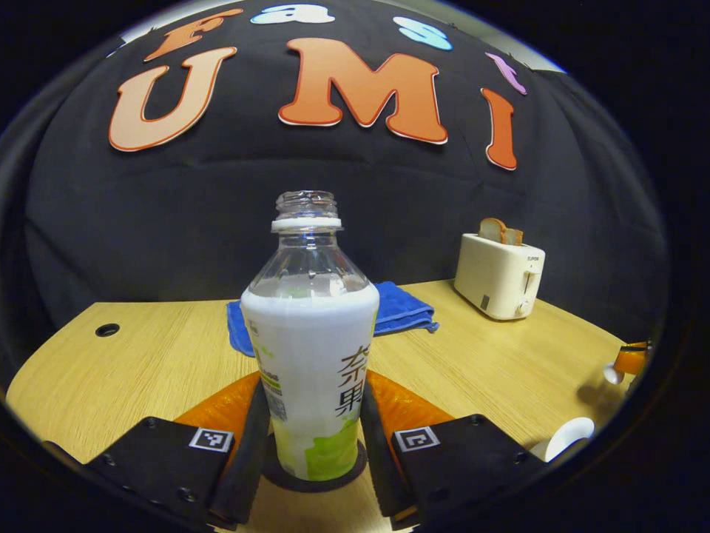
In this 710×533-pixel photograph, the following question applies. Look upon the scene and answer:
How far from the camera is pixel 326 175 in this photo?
16.60 inches

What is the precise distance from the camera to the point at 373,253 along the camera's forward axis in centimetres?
51.9

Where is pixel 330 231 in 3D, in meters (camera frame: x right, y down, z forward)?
(-0.010, -0.016, 0.094)

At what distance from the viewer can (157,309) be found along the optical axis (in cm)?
35.1

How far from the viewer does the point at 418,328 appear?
1.277 ft

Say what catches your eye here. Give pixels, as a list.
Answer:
- uncapped water bottle (311,371)
- dark round coaster (312,485)

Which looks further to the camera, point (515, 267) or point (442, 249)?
point (442, 249)

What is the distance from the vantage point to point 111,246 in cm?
30.2

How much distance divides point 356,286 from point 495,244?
44.0 cm

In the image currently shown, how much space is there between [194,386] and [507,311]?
0.533 m

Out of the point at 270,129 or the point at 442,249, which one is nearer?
the point at 270,129

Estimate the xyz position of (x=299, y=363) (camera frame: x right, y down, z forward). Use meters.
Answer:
(-0.019, 0.041, 0.079)

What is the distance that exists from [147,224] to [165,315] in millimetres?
213

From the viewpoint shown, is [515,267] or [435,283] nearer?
[515,267]

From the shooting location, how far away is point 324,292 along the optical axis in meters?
0.080

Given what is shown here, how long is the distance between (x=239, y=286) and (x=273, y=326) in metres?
0.420

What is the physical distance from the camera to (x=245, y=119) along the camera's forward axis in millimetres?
330

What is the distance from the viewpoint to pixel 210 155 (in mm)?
333
